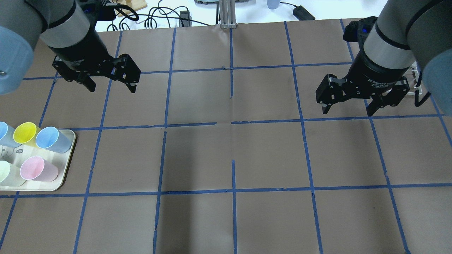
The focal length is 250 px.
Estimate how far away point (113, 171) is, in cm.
83.2
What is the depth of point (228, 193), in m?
0.779
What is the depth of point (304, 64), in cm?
97.1
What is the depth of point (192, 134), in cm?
87.4
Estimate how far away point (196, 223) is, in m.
0.748
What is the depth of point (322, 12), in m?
1.179
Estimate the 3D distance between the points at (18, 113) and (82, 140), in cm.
30.6
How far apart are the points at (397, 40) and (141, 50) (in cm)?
95.6
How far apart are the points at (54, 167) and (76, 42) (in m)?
0.622
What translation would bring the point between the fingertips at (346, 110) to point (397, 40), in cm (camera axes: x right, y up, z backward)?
-3.6, 7.7, 21.0
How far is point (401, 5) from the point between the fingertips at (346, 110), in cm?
26.9
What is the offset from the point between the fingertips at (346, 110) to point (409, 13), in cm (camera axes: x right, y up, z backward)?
-5.3, 9.1, 25.4
